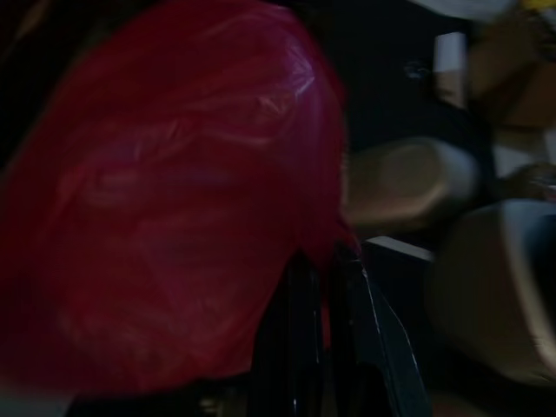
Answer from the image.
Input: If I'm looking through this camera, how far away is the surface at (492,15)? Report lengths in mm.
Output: 897mm
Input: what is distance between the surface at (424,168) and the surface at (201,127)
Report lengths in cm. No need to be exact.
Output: 24cm
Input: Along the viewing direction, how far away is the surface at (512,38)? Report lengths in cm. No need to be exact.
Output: 84cm
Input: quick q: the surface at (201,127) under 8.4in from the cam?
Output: Yes
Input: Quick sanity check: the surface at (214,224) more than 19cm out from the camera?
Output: No
